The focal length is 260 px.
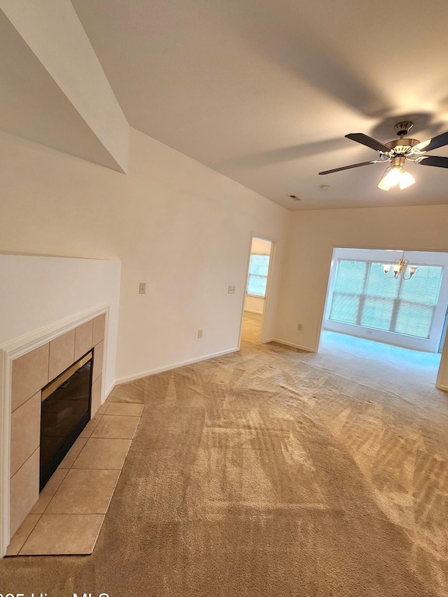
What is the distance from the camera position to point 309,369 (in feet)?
13.4

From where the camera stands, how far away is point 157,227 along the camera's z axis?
2.94 meters

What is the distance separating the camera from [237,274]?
417cm

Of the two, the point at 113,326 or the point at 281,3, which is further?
the point at 113,326

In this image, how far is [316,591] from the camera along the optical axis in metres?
1.19

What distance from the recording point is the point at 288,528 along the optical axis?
1.49 metres

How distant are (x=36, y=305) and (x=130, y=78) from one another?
1705 mm

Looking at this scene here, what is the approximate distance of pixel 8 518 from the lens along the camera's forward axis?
1204 millimetres

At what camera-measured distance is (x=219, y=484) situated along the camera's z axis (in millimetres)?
1729

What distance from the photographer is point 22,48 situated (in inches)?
41.1

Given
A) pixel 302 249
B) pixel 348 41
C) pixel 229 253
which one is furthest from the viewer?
pixel 302 249

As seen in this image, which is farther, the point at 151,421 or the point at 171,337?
the point at 171,337

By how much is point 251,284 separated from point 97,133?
6.91 meters

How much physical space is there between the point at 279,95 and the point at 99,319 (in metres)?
2.25

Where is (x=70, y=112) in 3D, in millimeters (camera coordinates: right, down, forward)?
(-907, -1095, 1496)

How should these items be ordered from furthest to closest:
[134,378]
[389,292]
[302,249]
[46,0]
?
[389,292]
[302,249]
[134,378]
[46,0]

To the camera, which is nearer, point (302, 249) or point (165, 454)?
point (165, 454)

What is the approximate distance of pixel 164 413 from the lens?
2472 mm

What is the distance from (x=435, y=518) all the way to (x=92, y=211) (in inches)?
136

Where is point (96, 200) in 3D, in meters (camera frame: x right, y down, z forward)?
(-1.19, -0.91, 2.36)

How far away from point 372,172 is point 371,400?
8.84 ft

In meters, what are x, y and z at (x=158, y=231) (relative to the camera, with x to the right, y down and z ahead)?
(-0.77, -0.77, 2.96)

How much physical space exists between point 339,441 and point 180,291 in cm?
235
